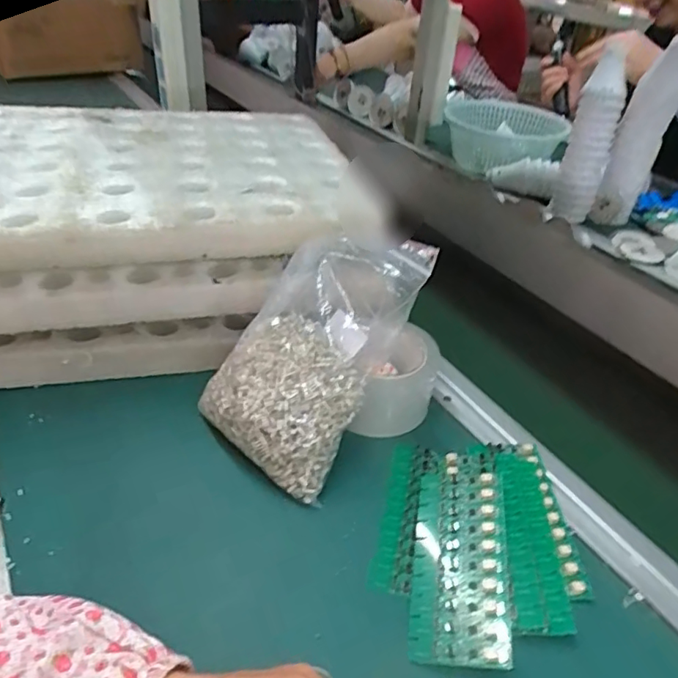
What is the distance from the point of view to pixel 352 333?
409 mm

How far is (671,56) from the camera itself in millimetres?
760

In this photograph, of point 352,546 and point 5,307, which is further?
point 5,307

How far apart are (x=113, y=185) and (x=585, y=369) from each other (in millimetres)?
554

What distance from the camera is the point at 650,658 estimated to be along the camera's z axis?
0.331m

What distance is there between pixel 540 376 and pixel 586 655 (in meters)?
0.377

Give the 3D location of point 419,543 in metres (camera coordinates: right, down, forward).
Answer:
(0.059, 0.149, 0.386)

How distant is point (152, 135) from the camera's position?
2.119 ft

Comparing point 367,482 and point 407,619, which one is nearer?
point 407,619

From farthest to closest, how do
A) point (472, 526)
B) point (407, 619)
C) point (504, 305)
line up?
point (504, 305) → point (472, 526) → point (407, 619)

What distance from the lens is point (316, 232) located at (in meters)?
0.463

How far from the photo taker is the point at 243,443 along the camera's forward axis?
0.432 metres

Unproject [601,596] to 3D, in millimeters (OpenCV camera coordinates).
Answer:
(184, 180, 365)

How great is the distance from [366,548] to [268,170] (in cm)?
39.4

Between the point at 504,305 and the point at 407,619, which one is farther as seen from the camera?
the point at 504,305

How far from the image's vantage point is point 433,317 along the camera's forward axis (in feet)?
2.115

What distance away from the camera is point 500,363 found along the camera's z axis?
0.659 m

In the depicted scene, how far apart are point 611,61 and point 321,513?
79.6 centimetres

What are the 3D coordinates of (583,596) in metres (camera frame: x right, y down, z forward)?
(0.170, 0.178, 0.361)

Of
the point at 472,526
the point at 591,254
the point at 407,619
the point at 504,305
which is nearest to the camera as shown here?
the point at 407,619

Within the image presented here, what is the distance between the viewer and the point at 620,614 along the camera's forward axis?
0.356 meters

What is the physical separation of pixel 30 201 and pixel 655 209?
3.094ft

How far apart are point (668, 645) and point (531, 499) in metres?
0.124
